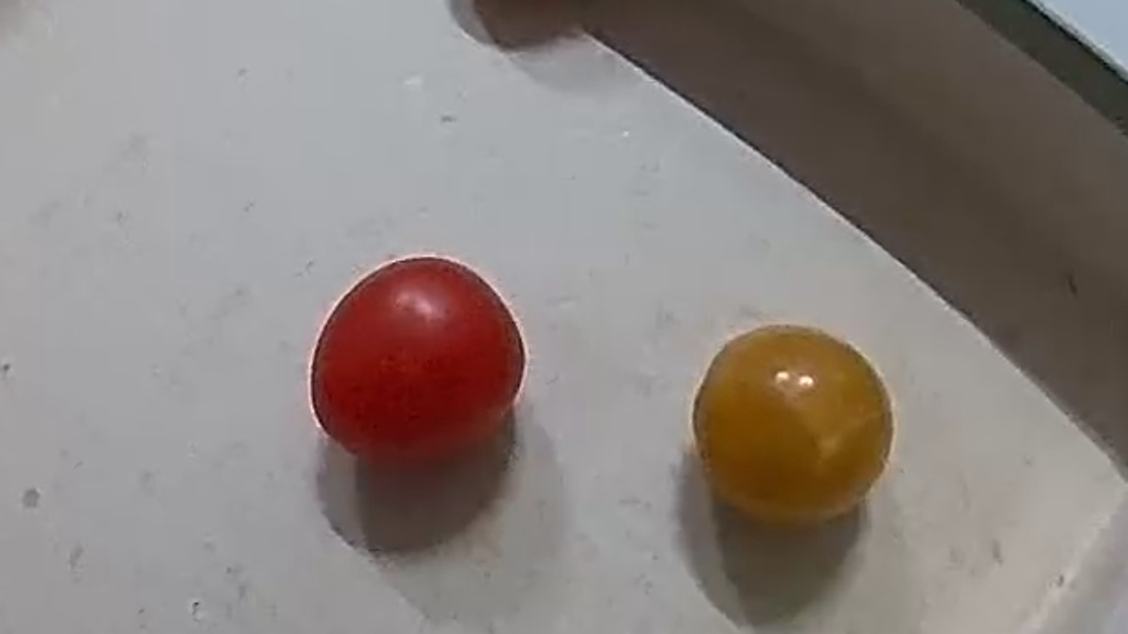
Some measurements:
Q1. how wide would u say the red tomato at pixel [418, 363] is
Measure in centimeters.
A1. ~2.3 cm

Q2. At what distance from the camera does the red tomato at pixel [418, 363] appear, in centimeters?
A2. ~12.2 cm

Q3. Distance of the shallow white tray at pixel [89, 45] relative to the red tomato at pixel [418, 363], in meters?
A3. ~0.083 m

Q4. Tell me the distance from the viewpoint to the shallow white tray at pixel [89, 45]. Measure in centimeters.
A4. ~16.0 cm

